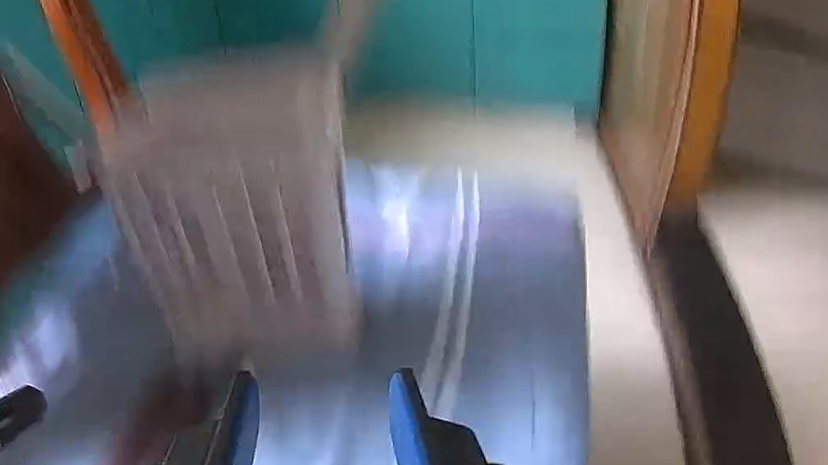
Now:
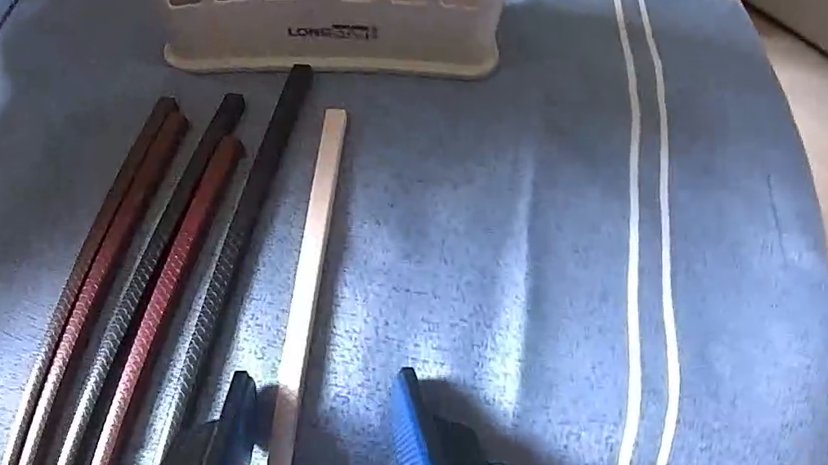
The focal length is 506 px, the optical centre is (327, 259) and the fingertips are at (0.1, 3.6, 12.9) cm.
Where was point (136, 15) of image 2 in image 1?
[152, 306]
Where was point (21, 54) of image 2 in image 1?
[85, 318]
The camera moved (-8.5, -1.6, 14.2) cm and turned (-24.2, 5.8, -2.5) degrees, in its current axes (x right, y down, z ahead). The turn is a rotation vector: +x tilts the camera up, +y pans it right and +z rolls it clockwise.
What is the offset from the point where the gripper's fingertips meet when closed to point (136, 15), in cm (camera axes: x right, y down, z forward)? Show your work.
Same point in image 1: (152, 306)
Lens distortion: too large to triangulate
Depth by eye ≈ 20.2 cm
Right of the camera ≈ -8.9 cm
Down from the camera ≈ -11.3 cm
From the fingertips = (right, down, depth) - fingertips = (-8.9, -11.3, 20.2) - (0.1, 3.6, 12.9) = (-9.0, -14.9, 7.3) cm
Is that point where the fingertips would close? no
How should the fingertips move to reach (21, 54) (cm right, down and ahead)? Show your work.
Same point in image 1: (85, 318)
Lens distortion: too large to triangulate
Depth by eye ≈ 18.8 cm
Right of the camera ≈ -14.2 cm
Down from the camera ≈ -9.5 cm
From the fingertips = (right, down, depth) - fingertips = (-14.2, -9.5, 18.8) - (0.1, 3.6, 12.9) = (-14.3, -13.1, 5.9) cm
Is that point where the fingertips would close? no
